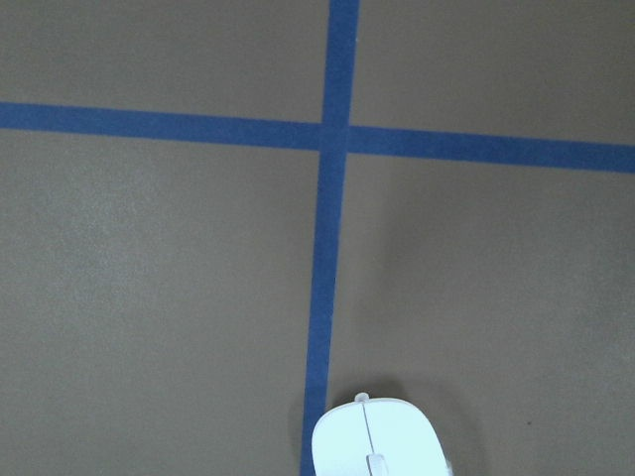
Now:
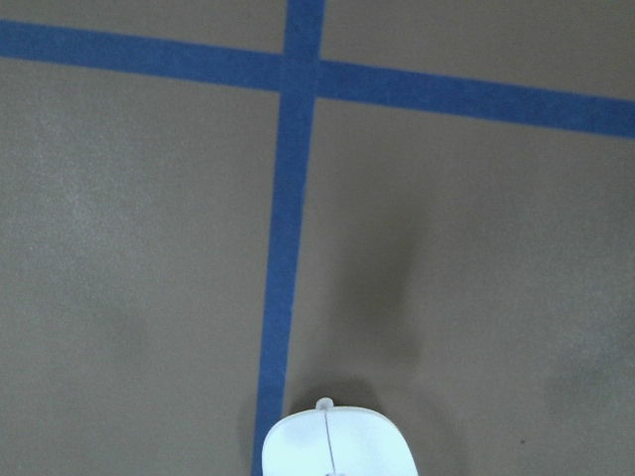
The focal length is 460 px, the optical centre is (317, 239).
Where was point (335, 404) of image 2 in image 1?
[371, 396]
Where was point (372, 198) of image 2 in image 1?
[394, 228]
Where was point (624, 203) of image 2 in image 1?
[594, 221]
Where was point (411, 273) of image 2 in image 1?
[428, 285]
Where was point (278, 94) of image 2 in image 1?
[318, 152]
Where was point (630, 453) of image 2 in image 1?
[621, 427]
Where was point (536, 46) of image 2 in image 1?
[514, 107]
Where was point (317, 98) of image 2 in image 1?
[348, 154]
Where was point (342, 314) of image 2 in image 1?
[374, 322]
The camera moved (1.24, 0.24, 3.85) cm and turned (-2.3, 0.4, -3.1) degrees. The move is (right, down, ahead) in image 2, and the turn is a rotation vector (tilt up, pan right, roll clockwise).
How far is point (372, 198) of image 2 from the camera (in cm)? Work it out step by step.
Match in image 1: (394, 228)
Lens distortion: small
With the camera's turn undone = (394, 228) rotated by (2.3, -0.4, 3.1) degrees = (392, 214)
Parallax in x = 392 - 372 = 20 px
Pixels from centre = 392 - 317 = 75 px
Depth = (focal length * move right - pixels from centre * move ahead) / parallax = (460 * 1.24 - 75 * 3.85) / 20 = (570.4 - 288.75) / 20 = 281.65 / 20 = 14.1 cm
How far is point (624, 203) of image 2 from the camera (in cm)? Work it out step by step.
Match in image 1: (594, 221)
Lens distortion: small
With the camera's turn undone = (594, 221) rotated by (2.3, -0.4, 3.1) degrees = (591, 217)
Parallax in x = 591 - 624 = -33 px
Pixels from centre = 591 - 317 = 274 px
Depth = (focal length * move right - pixels from centre * move ahead) / parallax = (460 * 1.24 - 274 * 3.85) / (-33) = (570.4 - 1054.9) / (-33) = -484.5 / (-33) = 14.7 cm
